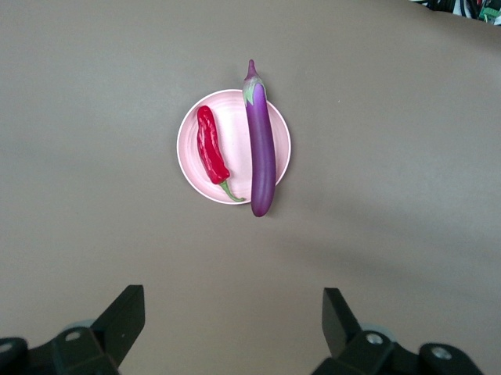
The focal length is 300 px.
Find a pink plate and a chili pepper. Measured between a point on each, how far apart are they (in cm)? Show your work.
Pink plate: at (227, 105), depth ~ 53.7 cm
Chili pepper: at (207, 144), depth ~ 51.5 cm
Difference in the image plane ~ 7.8 cm
Depth difference = 53.7 - 51.5 = 2.2 cm
Total distance = sqrt(difference in the image plane**2 + depth difference**2) = sqrt(7.8**2 + 2.2**2) = 8.1 cm
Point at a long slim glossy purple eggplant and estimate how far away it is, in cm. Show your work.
Pixel: (254, 91)
Edge pixels: (254, 66), (265, 213)
Size in pixels = sqrt((265 - 254)**2 + (213 - 66)**2) = 147 px
Actual size ~ 24.4 cm
Depth = focal length * actual size / size in pixels = 300 * 24.4 / 147 = 49.8 cm
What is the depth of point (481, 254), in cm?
55.3
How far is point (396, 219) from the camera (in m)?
0.553
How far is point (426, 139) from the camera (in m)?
0.535
